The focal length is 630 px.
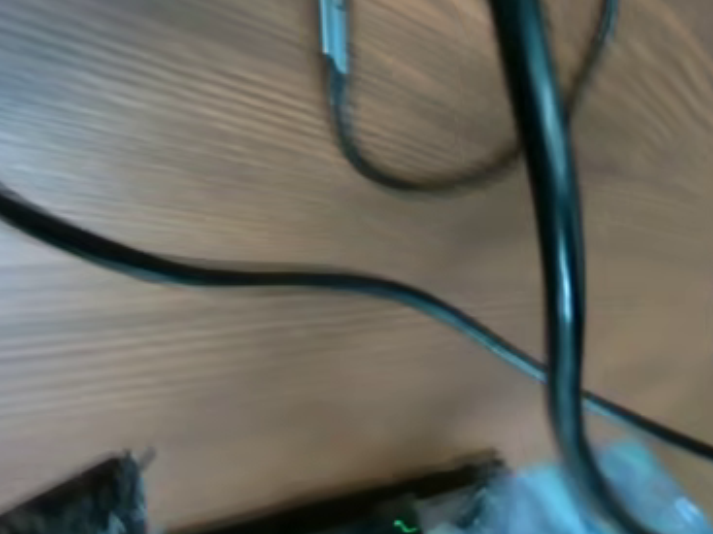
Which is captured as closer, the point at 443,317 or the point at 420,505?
the point at 443,317

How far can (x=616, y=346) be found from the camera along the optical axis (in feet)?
1.715

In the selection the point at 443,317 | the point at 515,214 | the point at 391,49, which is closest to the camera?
the point at 391,49

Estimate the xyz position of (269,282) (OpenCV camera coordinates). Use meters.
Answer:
(-0.034, 0.006, 0.268)

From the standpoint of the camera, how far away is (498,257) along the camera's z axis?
0.335 metres

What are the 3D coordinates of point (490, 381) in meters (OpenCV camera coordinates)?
(0.096, 0.082, 0.443)

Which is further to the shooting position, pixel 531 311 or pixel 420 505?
pixel 420 505

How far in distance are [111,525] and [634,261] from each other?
40.1 cm

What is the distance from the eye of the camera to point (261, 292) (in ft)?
0.888

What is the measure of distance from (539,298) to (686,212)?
0.126 metres

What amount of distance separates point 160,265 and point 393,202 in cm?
9.3

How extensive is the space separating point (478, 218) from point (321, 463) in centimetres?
19.8

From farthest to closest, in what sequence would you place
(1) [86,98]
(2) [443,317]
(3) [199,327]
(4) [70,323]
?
(2) [443,317] → (3) [199,327] → (4) [70,323] → (1) [86,98]

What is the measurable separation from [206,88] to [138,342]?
11.1 cm

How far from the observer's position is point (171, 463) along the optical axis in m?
0.328

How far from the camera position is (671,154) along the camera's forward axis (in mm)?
344

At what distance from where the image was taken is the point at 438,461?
504 mm

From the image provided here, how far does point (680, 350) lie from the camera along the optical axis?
2.073ft

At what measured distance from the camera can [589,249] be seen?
0.377m

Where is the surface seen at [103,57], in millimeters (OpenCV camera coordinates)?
(-65, -55, 178)

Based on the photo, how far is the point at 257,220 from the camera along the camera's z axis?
0.793ft

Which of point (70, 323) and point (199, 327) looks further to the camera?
point (199, 327)

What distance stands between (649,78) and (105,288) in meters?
0.252
